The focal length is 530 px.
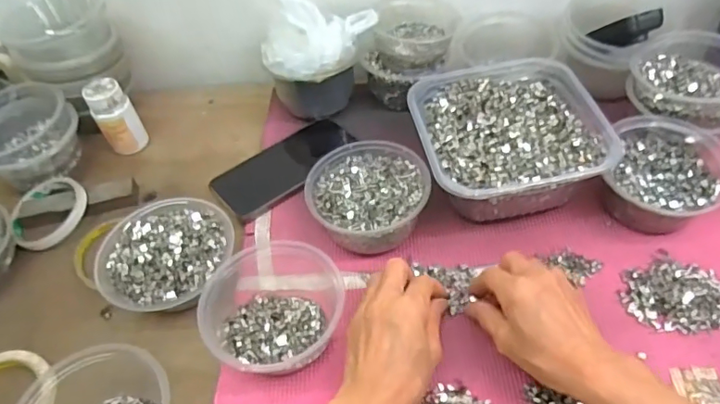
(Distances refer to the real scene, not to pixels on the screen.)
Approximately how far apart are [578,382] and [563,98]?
0.31 m

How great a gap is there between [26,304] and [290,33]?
39.6 cm

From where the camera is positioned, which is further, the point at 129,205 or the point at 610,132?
the point at 129,205

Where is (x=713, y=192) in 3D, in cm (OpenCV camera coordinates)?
(31.2, -0.8, 45.6)

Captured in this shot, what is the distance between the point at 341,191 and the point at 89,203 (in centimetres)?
29.4

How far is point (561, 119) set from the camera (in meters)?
0.53

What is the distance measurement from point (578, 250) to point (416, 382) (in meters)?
0.22

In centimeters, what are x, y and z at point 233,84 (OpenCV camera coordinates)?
(-16.9, -15.6, 72.2)

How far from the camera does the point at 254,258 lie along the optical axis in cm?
51.8

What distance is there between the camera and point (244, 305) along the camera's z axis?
46.3 centimetres

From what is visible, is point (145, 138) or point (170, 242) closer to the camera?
point (170, 242)

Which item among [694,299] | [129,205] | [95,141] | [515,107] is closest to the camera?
[694,299]

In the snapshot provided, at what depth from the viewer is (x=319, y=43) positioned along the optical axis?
1.941 ft

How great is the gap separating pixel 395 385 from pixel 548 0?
49.7cm

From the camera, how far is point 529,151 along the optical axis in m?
0.49

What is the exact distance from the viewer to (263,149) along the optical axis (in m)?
0.63

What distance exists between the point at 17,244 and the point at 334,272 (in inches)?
13.94

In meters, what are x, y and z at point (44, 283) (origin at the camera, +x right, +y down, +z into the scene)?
(-0.319, 0.083, 0.543)

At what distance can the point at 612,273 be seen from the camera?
18.38 inches

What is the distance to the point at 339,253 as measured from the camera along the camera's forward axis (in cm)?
51.1

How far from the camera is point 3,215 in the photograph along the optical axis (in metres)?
0.54

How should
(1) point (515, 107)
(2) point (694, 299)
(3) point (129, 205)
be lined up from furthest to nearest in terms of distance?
(3) point (129, 205)
(1) point (515, 107)
(2) point (694, 299)

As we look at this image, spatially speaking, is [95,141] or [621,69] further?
[95,141]
